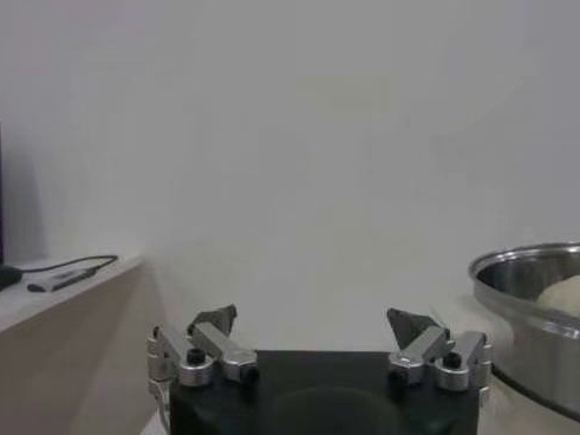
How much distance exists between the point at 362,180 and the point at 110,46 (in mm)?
498

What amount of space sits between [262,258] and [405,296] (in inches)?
10.24

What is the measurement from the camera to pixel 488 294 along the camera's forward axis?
0.32 metres

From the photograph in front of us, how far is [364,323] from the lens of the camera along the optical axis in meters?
0.69

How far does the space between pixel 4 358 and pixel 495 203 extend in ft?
3.19

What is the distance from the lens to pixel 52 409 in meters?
0.78

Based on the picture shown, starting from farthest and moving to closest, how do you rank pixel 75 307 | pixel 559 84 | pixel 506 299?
1. pixel 75 307
2. pixel 559 84
3. pixel 506 299

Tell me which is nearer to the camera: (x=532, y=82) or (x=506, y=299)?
(x=506, y=299)

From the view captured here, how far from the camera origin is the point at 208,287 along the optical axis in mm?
714

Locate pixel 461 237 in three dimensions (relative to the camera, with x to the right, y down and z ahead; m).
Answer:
(0.291, 0.033, 0.652)

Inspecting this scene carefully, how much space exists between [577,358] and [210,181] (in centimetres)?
57.1

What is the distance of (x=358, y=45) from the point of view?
25.00 inches

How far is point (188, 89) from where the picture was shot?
676 millimetres

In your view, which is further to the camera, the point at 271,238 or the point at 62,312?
the point at 62,312

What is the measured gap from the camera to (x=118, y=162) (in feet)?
2.32

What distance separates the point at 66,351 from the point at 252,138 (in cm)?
55.1

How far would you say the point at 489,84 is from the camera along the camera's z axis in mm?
618

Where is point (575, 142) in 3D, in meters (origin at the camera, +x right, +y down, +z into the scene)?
(0.464, -0.121, 0.614)

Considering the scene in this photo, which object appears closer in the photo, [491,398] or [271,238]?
[491,398]

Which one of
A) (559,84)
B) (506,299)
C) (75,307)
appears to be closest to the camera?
(506,299)

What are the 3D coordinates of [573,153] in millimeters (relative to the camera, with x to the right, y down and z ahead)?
(461, -105, 616)

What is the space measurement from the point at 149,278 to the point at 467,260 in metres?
0.57

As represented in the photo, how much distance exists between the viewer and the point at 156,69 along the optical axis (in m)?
0.68
